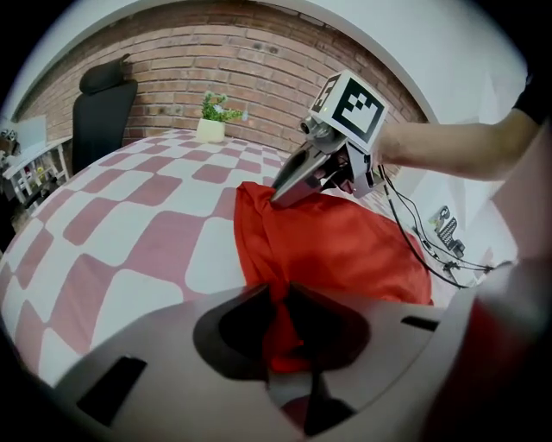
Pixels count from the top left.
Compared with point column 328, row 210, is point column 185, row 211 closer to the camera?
Yes
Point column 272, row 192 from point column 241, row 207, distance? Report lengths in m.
A straight line from point column 272, row 192 to point column 241, row 207 would be 0.045 meters long.
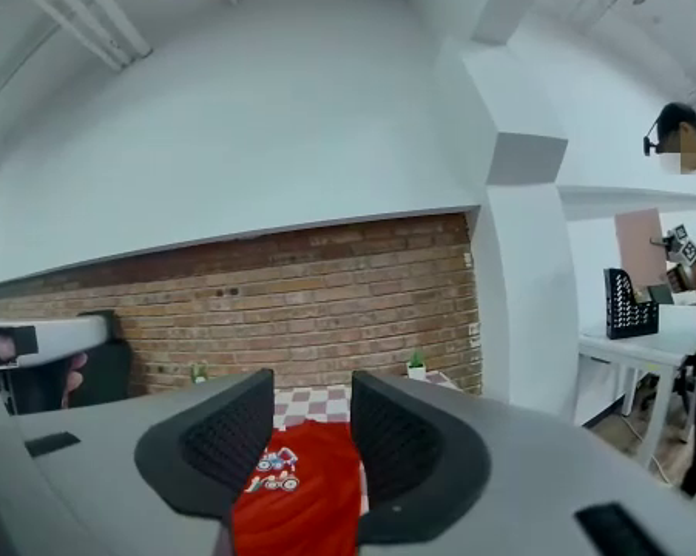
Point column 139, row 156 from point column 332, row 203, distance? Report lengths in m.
A straight line from point column 139, row 156 to point column 332, row 203 would be 1.000 meters long.
